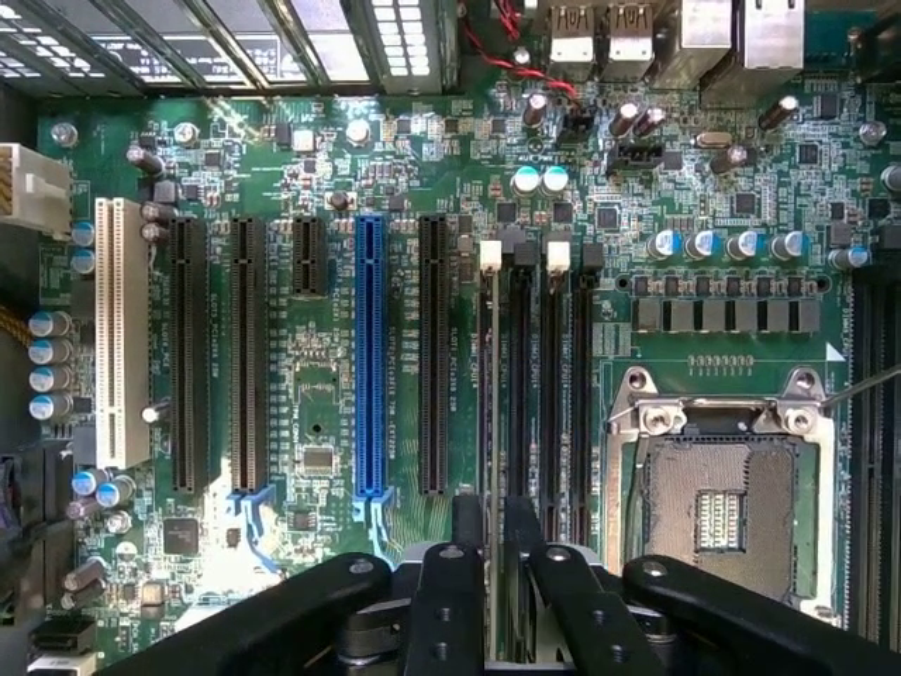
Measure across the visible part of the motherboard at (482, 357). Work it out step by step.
True size ≈ 27.1 cm
Endpoints: (32, 382), (852, 338)
Size in the image = √((852 − 32)² + (382 − 338)²) = 821 px
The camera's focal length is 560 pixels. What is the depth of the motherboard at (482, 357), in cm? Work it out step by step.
Depth = focal length × true size ÷ size in the image = 560 × 27.1 ÷ 821 = 18.5 cm
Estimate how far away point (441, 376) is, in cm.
18.1
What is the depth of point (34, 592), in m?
0.17
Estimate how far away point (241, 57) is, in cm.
16.3
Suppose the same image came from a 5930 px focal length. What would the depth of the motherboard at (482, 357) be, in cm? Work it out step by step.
Depth = focal length × true size ÷ size in the image = 5930 × 27.1 ÷ 821 = 195.7 cm
